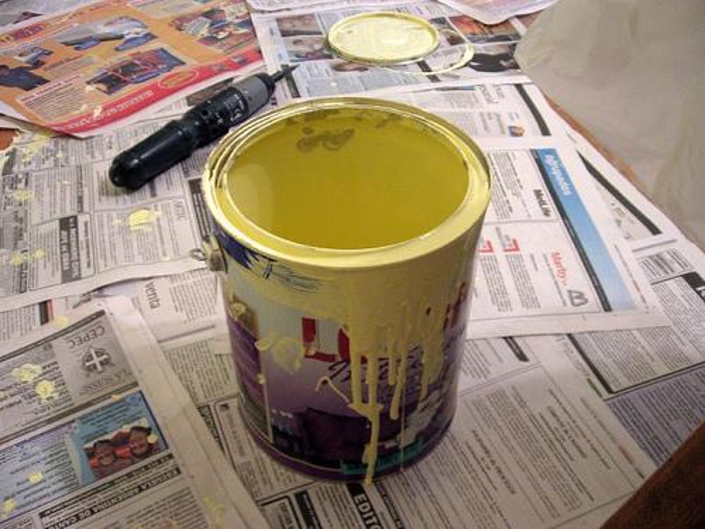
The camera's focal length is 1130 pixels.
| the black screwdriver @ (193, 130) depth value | 111.9 centimetres |
